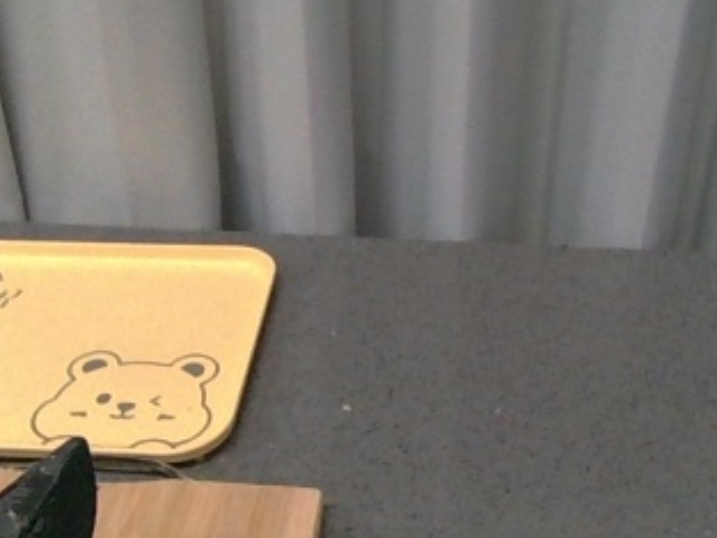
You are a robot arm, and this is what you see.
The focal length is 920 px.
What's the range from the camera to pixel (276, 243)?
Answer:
72.7cm
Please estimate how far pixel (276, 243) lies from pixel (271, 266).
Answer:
6.4cm
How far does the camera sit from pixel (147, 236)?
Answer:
73.5cm
